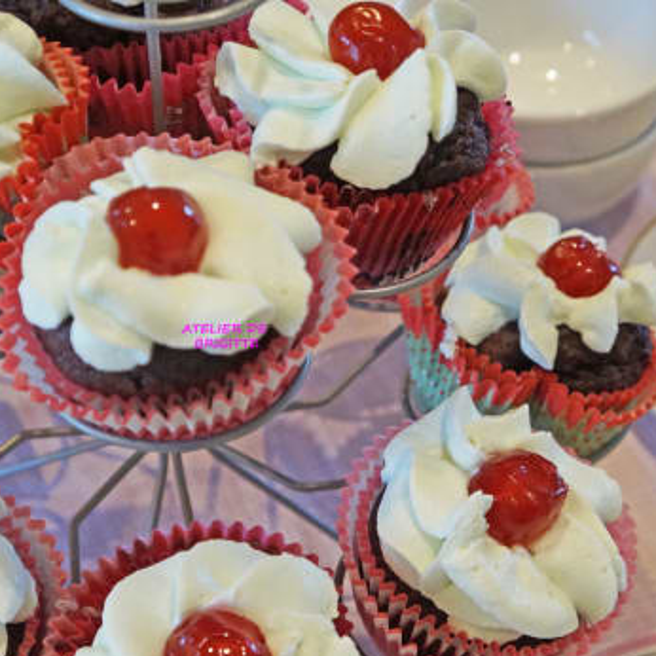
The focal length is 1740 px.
Question: Width of the cupcake with white frosting @ 167,285 greater than 20 cm? Yes or no?
Answer: no

Question: Tell me if the cupcake paper liner @ 196,400 would slide into a 10 cm opening without touching the sides. Yes or no?
Answer: yes

Question: Where along the depth axis is the cupcake paper liner @ 196,400, counting from the camera?
Answer: 34.9 cm.

Question: What's the depth to the cupcake with white frosting @ 167,285?
Answer: Roughly 33.1 cm.

